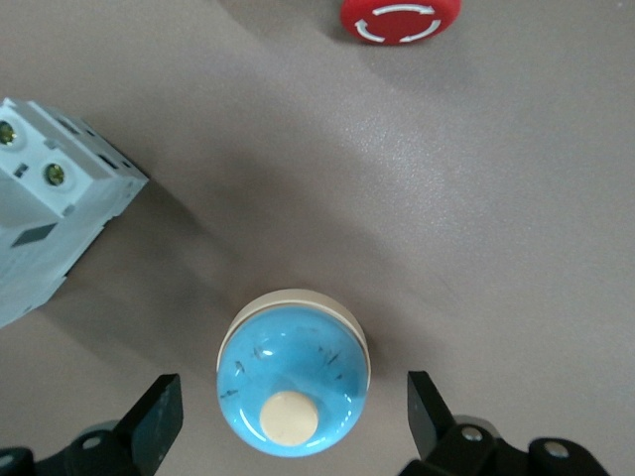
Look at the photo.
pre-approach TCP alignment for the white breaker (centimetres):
left by 6, up by 8
